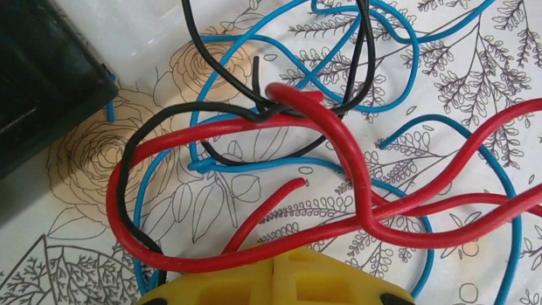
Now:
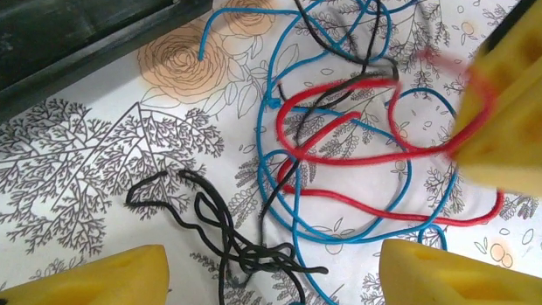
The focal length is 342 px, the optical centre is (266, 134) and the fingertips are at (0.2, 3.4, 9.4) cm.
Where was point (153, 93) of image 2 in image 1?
[67, 218]
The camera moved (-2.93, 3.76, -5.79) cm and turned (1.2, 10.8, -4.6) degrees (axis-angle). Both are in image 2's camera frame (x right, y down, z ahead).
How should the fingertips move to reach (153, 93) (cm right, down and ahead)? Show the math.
In image 1: (67, 218)
Lens distortion: small
Corrected for the turn = (67, 218) rotated by (-1.2, -10.8, 4.6) degrees = (-41, 217)
Parallax in x = -41 - 153 = -194 px
Pixels from centre = -41 - 266 = -307 px
Depth = (focal length * move right - pixels from centre * move ahead) / parallax = (342 * (-2.93) - (-307) * (-5.79)) / (-194) = (-1002.06 - 1777.53) / (-194) = -2779.59 / (-194) = 14.3 cm
Right of the camera = (x - centre x) * depth / focal length = (153 - 266) * 14.3 / 342 = -4.7 cm
Down from the camera = (y - centre y) * depth / focal length = (93 - 134) * 14.3 / 342 = -1.7 cm
Offset = (right, down, depth) - fingertips = (-4.7, -1.7, 14.3) - (0.2, 3.4, 9.4) = (-4.9, -5.1, 4.9) cm
If I closed now, would that point be between the fingertips? no
